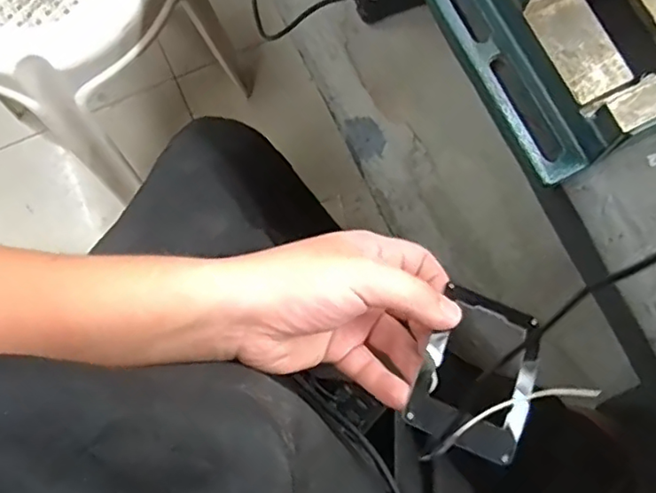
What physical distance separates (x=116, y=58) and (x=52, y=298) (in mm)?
523

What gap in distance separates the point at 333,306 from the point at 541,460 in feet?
0.989

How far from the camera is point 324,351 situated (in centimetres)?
37.5

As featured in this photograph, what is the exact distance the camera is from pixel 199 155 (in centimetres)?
63.9

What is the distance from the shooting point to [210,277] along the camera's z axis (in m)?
0.335

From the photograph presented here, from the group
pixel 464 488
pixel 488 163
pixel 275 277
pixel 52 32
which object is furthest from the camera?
pixel 488 163

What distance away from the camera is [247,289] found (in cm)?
33.1

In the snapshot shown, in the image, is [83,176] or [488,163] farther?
[83,176]

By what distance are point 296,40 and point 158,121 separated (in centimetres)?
33.0

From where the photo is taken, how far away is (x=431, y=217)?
3.693 ft

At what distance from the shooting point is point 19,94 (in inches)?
29.30

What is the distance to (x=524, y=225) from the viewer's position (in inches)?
42.38

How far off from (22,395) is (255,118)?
3.288 feet

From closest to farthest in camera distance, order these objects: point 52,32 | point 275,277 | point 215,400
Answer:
1. point 215,400
2. point 275,277
3. point 52,32

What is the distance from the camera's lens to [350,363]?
37.6 cm

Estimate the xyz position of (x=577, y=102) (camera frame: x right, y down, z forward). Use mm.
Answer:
(142, -82, 338)

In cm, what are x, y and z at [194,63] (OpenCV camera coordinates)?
(-26.4, -36.2, 116.8)

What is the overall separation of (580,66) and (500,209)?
777 millimetres

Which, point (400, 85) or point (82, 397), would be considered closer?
point (82, 397)

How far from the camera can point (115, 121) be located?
1.188 meters

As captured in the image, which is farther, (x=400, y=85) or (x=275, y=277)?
(x=400, y=85)

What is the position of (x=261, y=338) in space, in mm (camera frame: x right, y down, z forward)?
(-38, 52, 336)

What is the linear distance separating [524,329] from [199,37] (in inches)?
37.59
